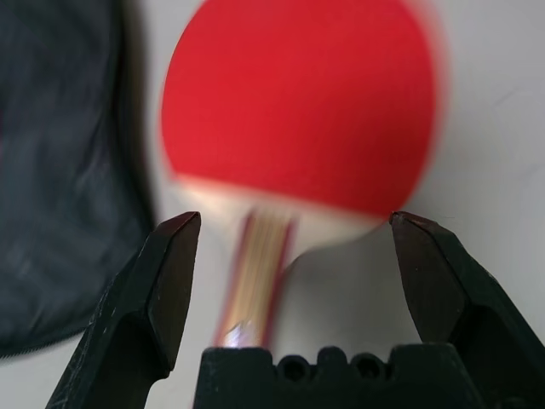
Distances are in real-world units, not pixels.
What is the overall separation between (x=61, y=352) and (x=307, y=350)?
5.22 inches

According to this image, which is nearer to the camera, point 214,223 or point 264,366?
point 264,366

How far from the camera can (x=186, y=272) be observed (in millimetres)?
108

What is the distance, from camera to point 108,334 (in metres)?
0.068

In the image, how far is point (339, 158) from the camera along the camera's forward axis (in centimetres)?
17.4

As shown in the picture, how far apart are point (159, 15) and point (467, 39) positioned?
0.184 m

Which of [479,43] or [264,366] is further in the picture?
[479,43]

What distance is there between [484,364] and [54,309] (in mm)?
195

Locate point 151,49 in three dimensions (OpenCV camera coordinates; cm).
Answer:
(-7.2, -9.5, 20.6)

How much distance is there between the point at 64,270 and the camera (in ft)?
0.594

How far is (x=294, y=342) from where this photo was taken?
17.3 centimetres

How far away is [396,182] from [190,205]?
4.38 inches

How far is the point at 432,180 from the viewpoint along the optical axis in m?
0.179

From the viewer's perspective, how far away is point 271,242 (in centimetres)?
17.1

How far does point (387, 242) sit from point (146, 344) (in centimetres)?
13.3

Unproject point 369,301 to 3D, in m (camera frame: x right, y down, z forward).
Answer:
(0.052, 0.050, 0.172)

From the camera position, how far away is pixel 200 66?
187 millimetres

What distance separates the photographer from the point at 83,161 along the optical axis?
0.190 meters

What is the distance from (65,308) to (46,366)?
0.111 feet

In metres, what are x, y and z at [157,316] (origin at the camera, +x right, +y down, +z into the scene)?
(-0.026, 0.027, 0.079)

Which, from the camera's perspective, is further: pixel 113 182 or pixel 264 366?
pixel 113 182
